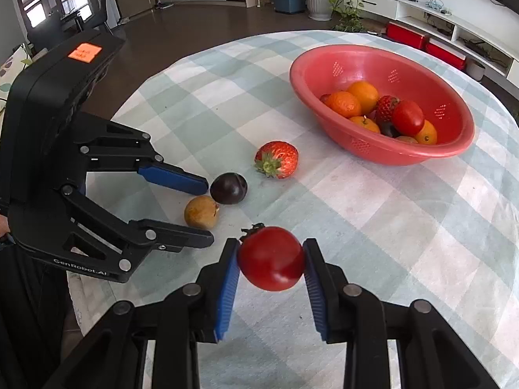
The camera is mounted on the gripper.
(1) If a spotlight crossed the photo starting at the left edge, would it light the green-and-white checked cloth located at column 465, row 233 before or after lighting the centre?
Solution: after
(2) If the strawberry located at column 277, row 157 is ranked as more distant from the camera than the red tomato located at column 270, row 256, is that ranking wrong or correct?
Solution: correct
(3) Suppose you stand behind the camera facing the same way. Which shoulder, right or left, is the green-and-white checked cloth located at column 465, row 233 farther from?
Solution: left
